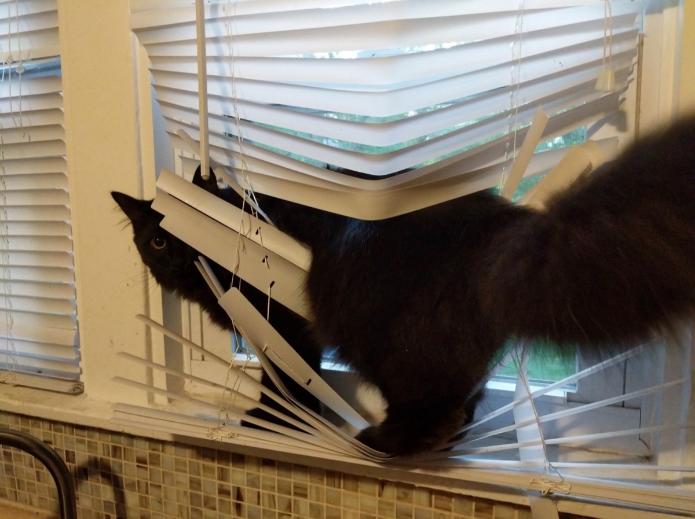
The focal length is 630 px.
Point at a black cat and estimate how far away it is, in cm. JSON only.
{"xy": [198, 292], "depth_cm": 70.4}
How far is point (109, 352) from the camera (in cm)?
78.7
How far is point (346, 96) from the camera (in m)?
0.551
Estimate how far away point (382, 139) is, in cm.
53.9
